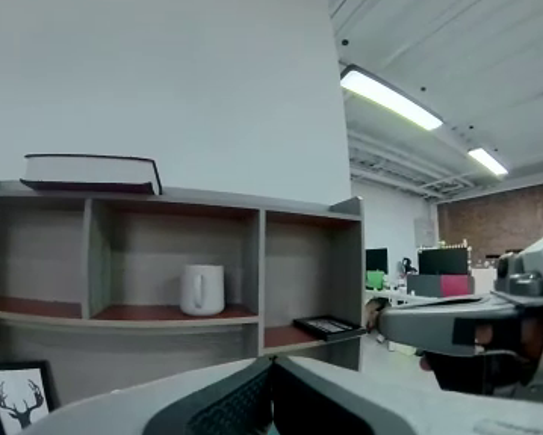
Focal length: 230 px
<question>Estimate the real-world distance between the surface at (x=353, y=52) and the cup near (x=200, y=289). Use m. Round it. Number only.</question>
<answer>2.25</answer>
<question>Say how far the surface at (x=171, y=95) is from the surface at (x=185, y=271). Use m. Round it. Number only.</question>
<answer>0.45</answer>
